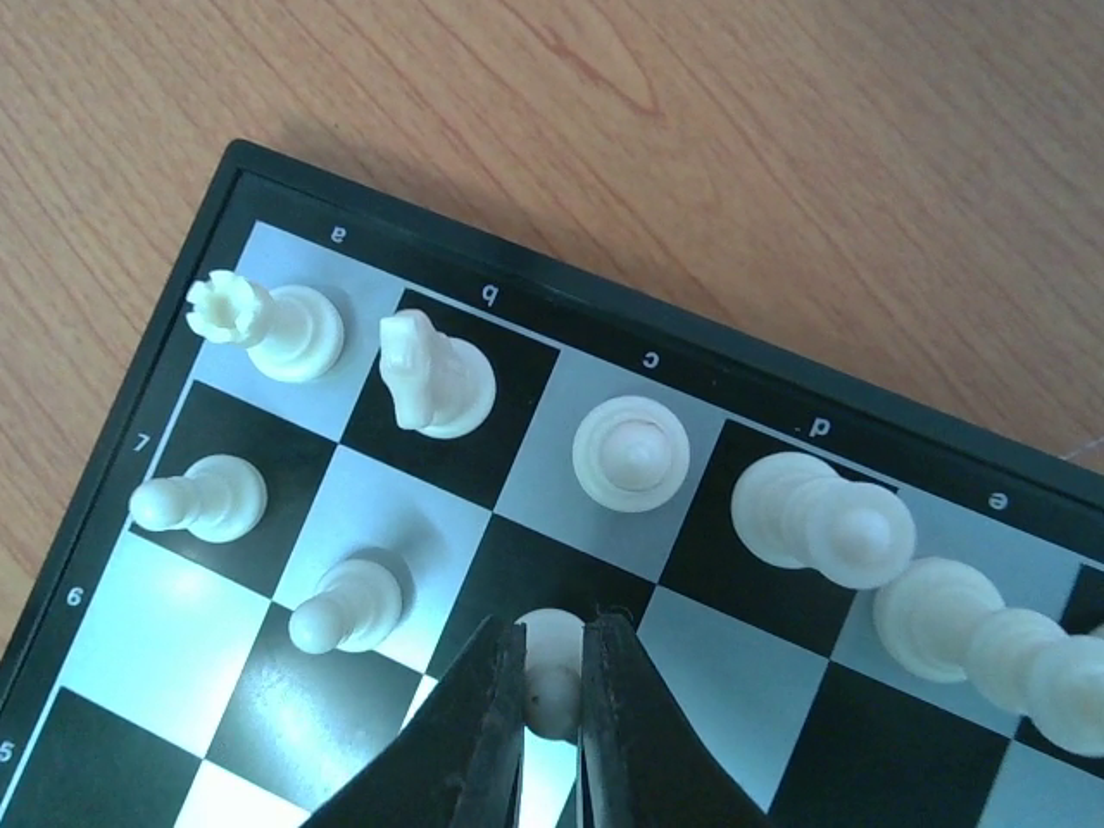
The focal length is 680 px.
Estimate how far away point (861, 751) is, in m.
0.112
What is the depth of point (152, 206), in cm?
14.9
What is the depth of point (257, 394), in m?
0.127
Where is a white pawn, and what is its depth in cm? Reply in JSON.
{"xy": [216, 501], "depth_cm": 11.5}
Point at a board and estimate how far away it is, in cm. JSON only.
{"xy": [163, 702], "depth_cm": 12.4}
